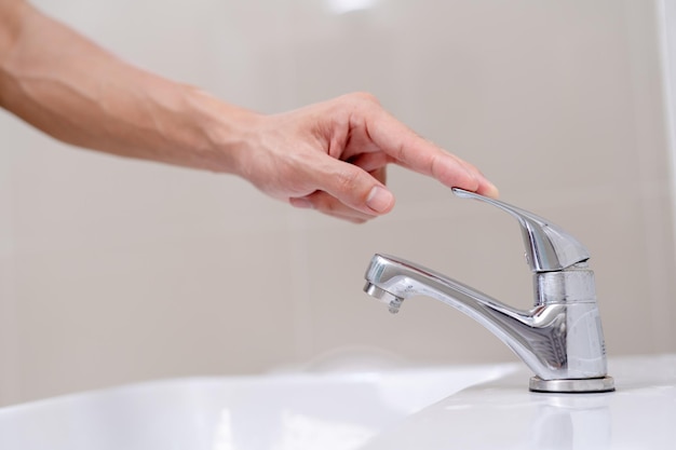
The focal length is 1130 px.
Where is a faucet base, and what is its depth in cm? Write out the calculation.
Position in the image: (572, 385)
Endpoints: (528, 386), (613, 385)
Size in the image = √((613 − 528)² + (386 − 385)²) = 85 px
True size ≈ 5.0 cm
Distance from the camera = focal length × true size / size in the image = 1130 × 5.0 / 85 = 66.5 cm
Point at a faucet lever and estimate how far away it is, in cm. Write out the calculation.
Position in the image: (539, 237)
Endpoints: (451, 188), (578, 262)
Size in the image = √((578 − 451)² + (262 − 188)²) = 147 px
True size ≈ 8.7 cm
Distance from the camera = focal length × true size / size in the image = 1130 × 8.7 / 147 = 66.9 cm
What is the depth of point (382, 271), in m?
0.668
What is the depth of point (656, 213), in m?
0.913
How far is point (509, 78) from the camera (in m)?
0.963
